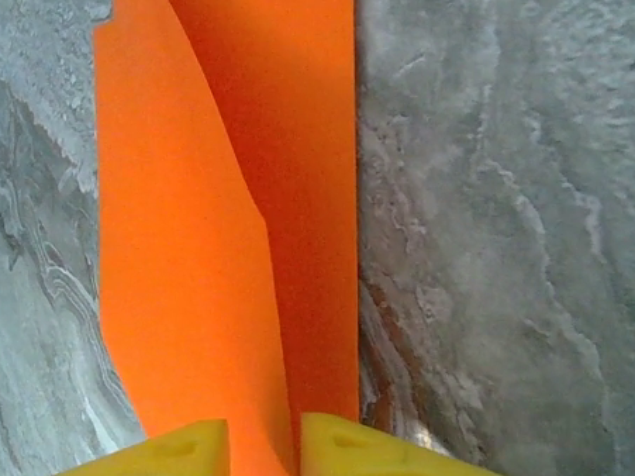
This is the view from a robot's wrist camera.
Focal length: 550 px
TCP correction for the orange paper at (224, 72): 0.009m to the left; 0.052m up
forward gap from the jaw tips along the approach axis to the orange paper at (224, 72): 0.058m
